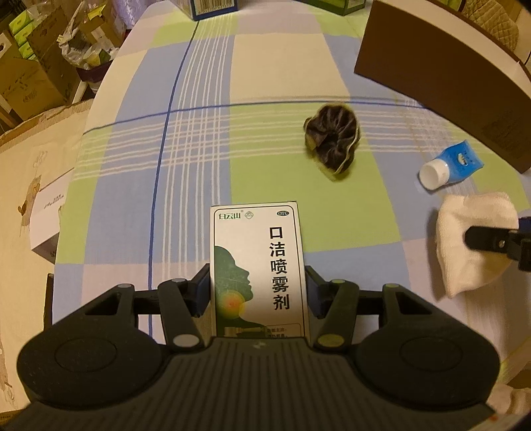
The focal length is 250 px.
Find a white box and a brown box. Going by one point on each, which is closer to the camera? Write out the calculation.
White box: pixel (257, 264), depth ≈ 13.6 cm
Brown box: pixel (423, 50), depth ≈ 19.8 cm
Compare the depths: 13.6 < 19.8
Closer to the camera: white box
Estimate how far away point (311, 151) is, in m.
0.235
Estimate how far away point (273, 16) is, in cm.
35.5
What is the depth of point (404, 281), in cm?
18.1
